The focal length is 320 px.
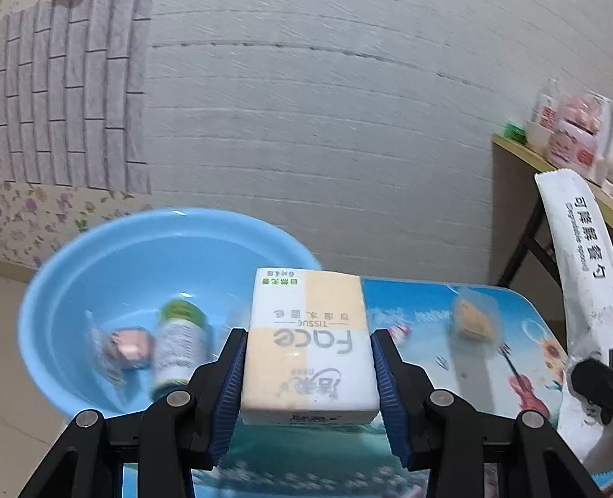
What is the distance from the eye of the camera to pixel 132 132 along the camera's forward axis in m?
0.710

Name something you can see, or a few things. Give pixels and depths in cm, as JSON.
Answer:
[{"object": "blue basin", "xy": [67, 317], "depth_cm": 22.1}, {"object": "small pink packet", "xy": [127, 351], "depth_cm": 24.0}, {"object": "green-capped bottle", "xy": [175, 343], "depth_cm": 23.5}]

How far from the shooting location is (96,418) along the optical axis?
62 millimetres

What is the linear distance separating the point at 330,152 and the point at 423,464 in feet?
2.466

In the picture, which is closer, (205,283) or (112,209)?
(205,283)

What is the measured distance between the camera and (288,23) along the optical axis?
0.580 m

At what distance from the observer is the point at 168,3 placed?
0.532m

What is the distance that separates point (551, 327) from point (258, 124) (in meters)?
1.429

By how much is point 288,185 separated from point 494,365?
2.082 feet

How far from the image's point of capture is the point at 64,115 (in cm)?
65.9

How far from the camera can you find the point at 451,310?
0.392 m

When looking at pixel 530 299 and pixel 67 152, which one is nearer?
pixel 67 152

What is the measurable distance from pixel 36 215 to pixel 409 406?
1.254 metres

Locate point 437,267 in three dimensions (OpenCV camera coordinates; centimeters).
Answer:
(41.0, 5.9, 94.6)

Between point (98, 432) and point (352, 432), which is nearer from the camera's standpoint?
point (98, 432)

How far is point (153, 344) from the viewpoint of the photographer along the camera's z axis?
25.9cm

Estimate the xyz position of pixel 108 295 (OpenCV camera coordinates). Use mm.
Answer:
(-205, 47, 283)

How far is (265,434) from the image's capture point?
0.744 ft
